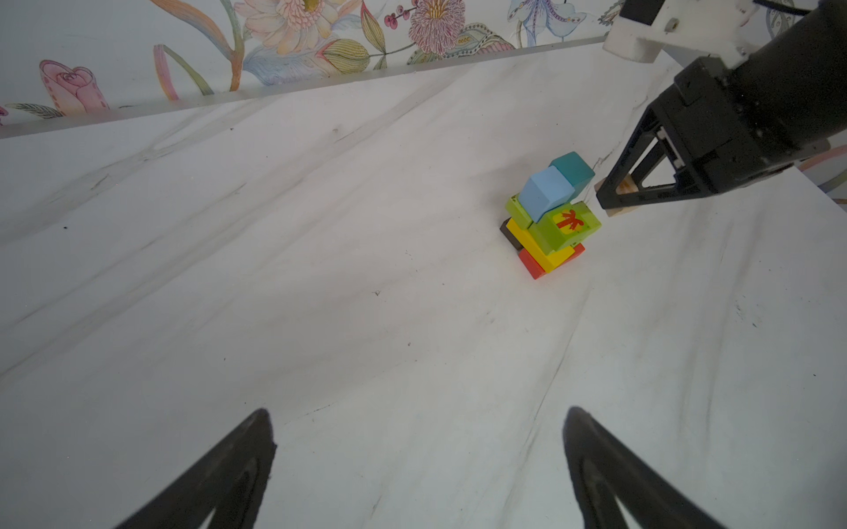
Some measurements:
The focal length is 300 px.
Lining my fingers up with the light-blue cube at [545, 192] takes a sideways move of 11 cm right.
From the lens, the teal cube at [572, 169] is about 27 cm away.
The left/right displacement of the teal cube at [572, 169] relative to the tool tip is 14 cm right.
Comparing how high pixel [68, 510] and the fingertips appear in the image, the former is lower.
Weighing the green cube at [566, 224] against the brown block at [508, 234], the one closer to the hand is the green cube.
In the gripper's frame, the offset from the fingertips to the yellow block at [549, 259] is 12 cm right, 4 cm down and 18 cm forward.
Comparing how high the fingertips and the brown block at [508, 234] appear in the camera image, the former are lower.
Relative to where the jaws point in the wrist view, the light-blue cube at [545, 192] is 2 cm up.
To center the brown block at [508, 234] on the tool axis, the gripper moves 10 cm right and 3 cm down.
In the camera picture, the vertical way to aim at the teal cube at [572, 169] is up.
